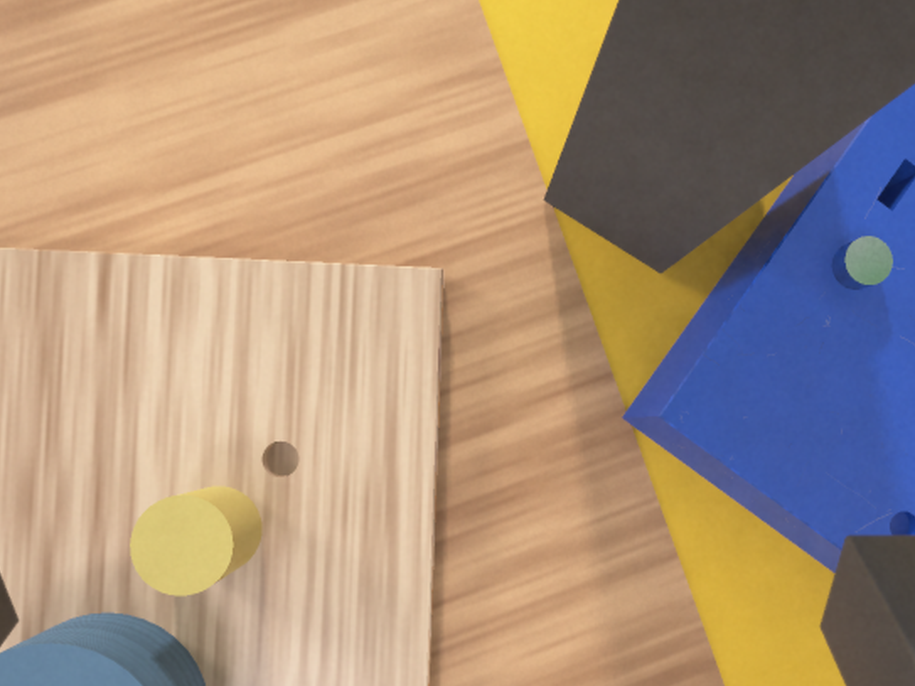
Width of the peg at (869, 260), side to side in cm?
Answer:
1 cm.
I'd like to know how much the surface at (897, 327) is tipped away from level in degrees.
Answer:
0°.
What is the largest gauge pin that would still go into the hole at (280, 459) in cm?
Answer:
1 cm.
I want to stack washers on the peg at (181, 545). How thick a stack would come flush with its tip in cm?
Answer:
3 cm.
